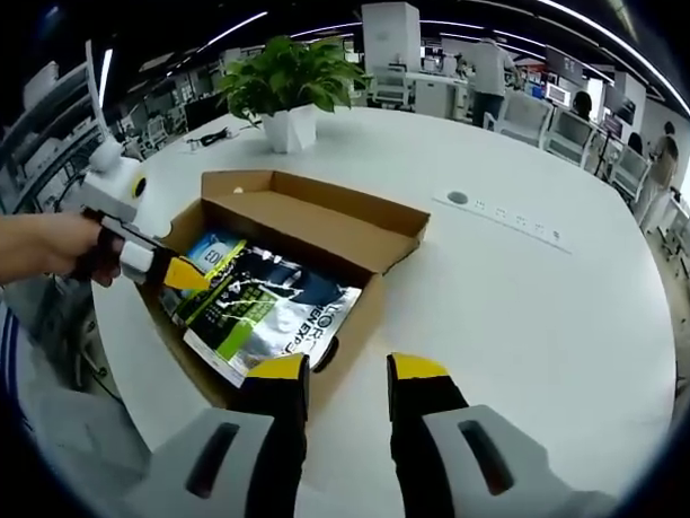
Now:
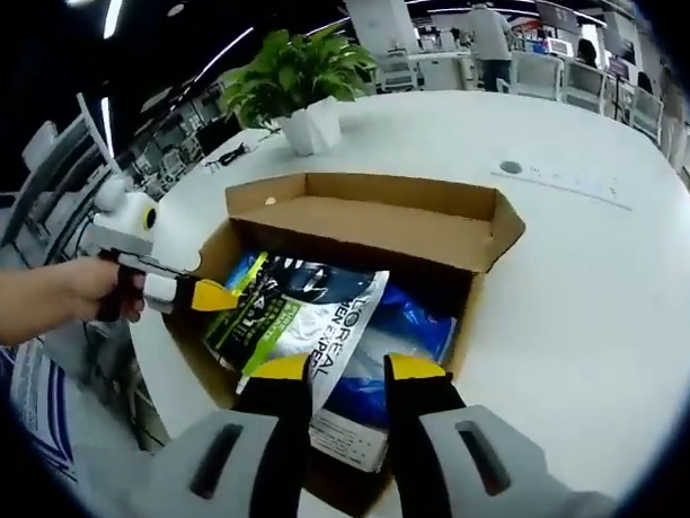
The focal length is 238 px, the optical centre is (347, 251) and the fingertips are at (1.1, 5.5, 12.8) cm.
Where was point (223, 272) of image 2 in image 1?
[187, 244]
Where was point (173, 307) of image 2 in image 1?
[145, 278]
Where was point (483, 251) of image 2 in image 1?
[389, 258]
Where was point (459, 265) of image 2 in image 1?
[367, 267]
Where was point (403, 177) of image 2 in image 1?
[355, 191]
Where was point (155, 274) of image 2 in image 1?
[134, 243]
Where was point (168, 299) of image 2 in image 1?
[143, 270]
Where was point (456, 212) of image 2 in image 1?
[391, 228]
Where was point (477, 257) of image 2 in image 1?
[382, 262]
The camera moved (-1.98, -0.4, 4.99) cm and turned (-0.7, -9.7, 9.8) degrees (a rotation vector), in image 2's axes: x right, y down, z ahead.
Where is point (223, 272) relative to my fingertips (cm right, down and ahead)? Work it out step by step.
In image 1: (187, 244)
Lens distortion: too large to triangulate
Depth by eye ≈ 28.7 cm
Right of the camera ≈ -16.5 cm
Down from the camera ≈ 2.9 cm
Offset = (right, down, depth) - fingertips = (-16.5, 2.9, 28.7) - (1.1, 5.5, 12.8) = (-17.6, -2.6, 15.9) cm
Between the fingers? no
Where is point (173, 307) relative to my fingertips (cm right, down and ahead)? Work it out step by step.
In image 1: (145, 278)
Lens distortion: too large to triangulate
Depth by eye ≈ 17.5 cm
Right of the camera ≈ -16.4 cm
Down from the camera ≈ 5.3 cm
Offset = (right, down, depth) - fingertips = (-16.4, 5.3, 17.5) - (1.1, 5.5, 12.8) = (-17.5, -0.2, 4.7) cm
Between the fingers? no
